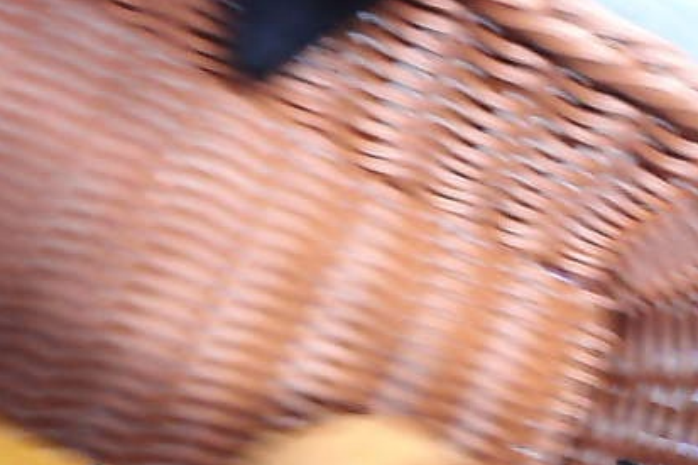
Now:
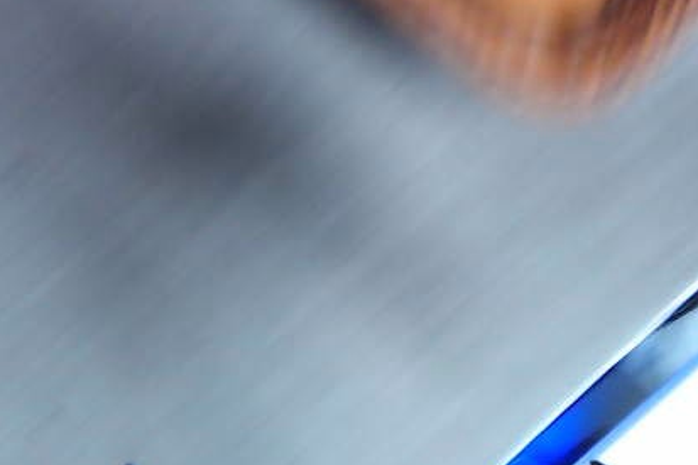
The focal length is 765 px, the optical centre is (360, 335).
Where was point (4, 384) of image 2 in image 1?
out of view
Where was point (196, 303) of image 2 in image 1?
out of view
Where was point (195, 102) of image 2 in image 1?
out of view
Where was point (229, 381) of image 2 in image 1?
out of view
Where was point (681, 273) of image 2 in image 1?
out of view
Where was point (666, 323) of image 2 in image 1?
out of view
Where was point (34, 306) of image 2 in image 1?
out of view
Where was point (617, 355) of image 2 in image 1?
out of view
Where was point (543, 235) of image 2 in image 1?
out of view
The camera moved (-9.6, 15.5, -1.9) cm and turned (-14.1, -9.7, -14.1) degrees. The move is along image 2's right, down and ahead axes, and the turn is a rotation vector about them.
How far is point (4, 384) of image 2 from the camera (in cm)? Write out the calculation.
Match in image 1: out of view, so can't triangulate
Estimated depth ≈ 34.6 cm
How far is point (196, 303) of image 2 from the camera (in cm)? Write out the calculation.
Match in image 1: out of view, so can't triangulate
Estimated depth ≈ 35.1 cm
